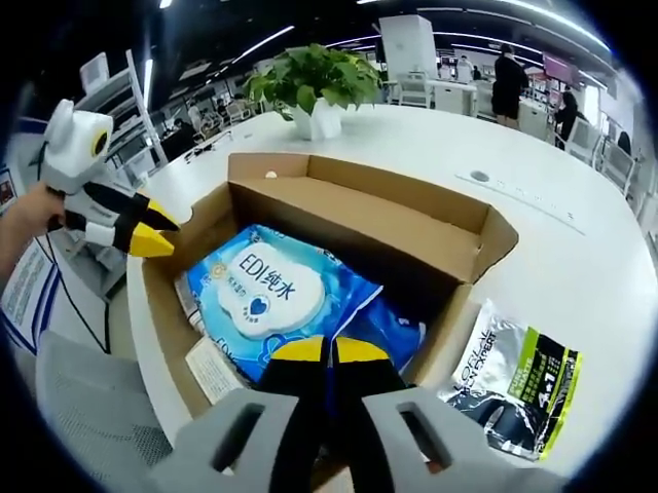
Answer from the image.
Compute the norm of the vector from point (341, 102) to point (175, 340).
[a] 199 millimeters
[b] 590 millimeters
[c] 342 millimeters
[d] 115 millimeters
b
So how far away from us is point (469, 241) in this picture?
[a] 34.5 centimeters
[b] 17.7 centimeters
b
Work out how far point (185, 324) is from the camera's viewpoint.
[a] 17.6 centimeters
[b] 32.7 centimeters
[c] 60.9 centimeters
a
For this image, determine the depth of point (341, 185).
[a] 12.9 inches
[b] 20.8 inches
a
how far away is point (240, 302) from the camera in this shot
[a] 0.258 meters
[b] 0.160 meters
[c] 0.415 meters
b
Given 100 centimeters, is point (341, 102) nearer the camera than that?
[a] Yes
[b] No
a
